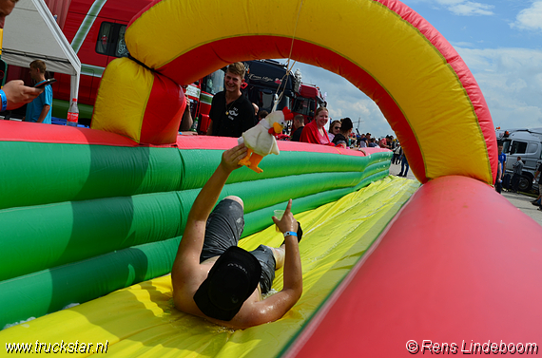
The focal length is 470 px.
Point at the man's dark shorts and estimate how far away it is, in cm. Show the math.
Location: (230, 236)
Edge pixels: (211, 213), (272, 284)
Size in the image = √((272 − 211)² + (284 − 213)²) = 94 px
Real size ≈ 50.0 cm
Distance = focal length × real size ÷ size in the image = 470 × 50.0 ÷ 94 = 250.0 cm
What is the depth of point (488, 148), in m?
1.889
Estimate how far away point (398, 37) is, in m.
1.938
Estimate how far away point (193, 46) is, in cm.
219.0
